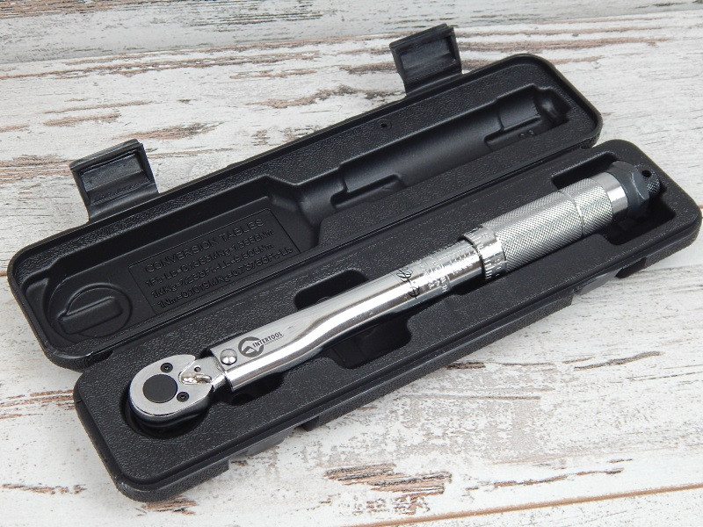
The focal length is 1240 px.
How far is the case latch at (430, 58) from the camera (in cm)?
66.6
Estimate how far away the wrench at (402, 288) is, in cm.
58.5
